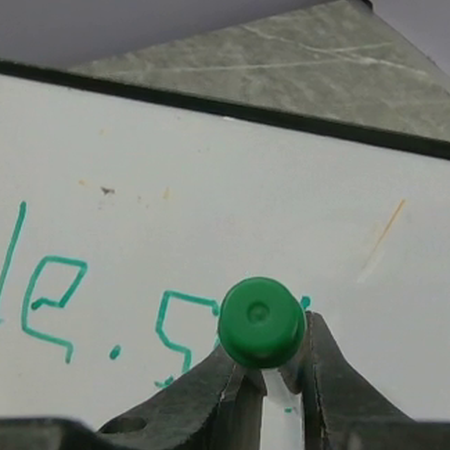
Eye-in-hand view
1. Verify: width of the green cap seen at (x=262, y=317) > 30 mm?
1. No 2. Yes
1
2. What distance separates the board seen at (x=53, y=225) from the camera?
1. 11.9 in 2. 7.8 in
2
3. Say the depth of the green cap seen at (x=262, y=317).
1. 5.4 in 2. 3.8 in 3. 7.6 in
2
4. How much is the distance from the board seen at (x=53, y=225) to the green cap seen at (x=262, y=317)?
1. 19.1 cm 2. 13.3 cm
2
